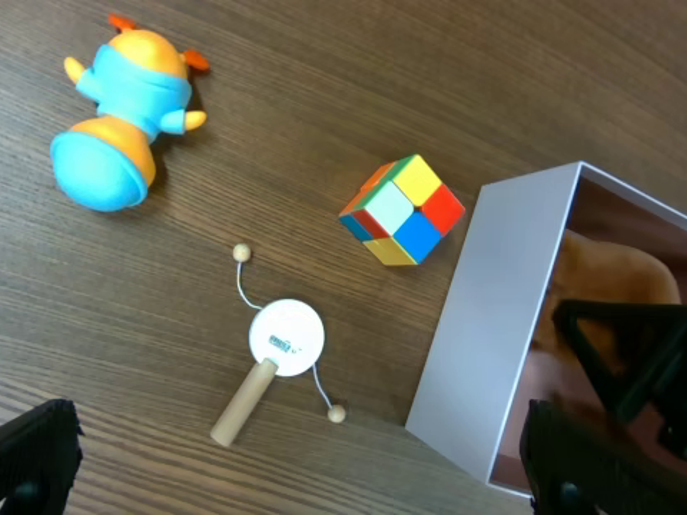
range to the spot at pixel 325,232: 12.6 in.
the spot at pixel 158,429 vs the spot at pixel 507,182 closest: The spot at pixel 158,429.
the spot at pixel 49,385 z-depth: 10.2 in.
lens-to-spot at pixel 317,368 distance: 12.5 in.
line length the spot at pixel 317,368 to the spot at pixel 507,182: 7.3 in.
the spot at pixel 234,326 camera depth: 11.7 in.
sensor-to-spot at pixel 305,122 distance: 12.5 in.
